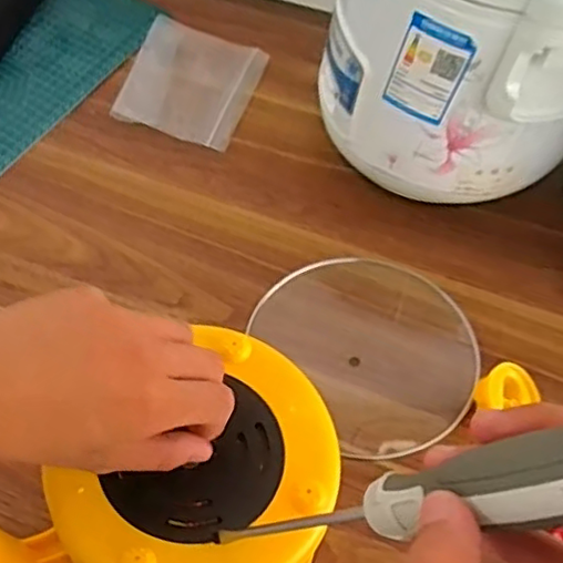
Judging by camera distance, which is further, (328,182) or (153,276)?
(328,182)

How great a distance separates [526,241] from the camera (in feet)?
1.935

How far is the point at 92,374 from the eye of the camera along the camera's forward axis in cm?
26.1

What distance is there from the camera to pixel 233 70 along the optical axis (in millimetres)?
678

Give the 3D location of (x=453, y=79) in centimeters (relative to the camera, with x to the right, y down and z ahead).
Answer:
(10.3, -12.3, 49.7)

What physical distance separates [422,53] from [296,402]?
0.260m

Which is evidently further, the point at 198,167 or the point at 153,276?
the point at 198,167

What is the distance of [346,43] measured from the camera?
0.547m

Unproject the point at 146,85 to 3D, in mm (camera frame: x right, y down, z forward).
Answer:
(-131, -176, 655)

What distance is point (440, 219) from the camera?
1.953 feet

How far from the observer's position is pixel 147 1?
2.372 feet

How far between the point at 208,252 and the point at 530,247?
0.821 ft

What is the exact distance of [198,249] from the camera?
1.847ft

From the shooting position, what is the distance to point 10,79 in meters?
0.638

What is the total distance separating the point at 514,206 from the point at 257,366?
0.321 metres

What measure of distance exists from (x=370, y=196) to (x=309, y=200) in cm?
4.9

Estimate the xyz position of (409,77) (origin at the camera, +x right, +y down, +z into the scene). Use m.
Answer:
(0.078, -0.130, 0.511)

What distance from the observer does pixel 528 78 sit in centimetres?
47.9

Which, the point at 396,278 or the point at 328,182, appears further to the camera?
the point at 328,182

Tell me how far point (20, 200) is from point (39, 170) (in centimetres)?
3.7

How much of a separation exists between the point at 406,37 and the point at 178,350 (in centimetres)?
29.0
